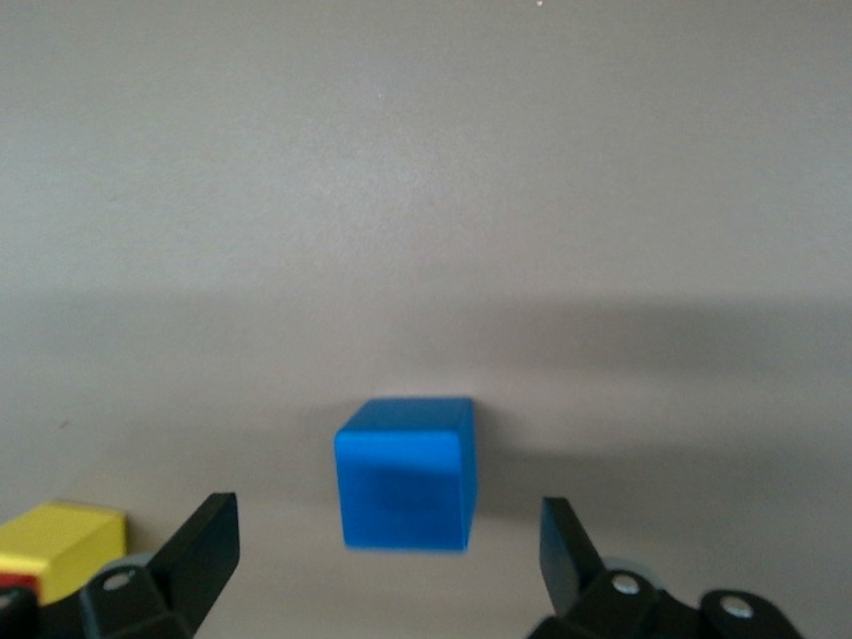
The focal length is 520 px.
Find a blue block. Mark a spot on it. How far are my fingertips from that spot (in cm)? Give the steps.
Where the fingertips would meet: at (395, 509), depth ≈ 16.4 cm
Blue block: at (404, 451), depth ≈ 19.5 cm
Forward = object depth − fingertip depth = 19.5 − 16.4 = 3.1 cm
Right of the fingertips ≈ 0.1 cm
Down from the fingertips ≈ -1.1 cm
Total distance = √(forward² + right² + down²) = √(3.1² + 0.1² + (-1.1)²) = 3.3 cm
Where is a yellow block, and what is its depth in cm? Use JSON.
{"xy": [57, 545], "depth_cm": 24.9}
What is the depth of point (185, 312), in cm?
25.6
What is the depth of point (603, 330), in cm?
22.6
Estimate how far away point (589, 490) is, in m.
0.236
